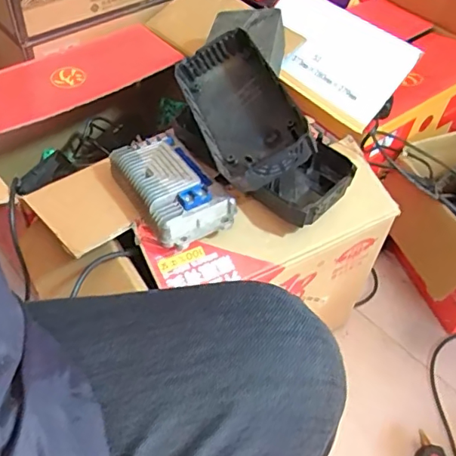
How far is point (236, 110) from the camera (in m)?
0.600
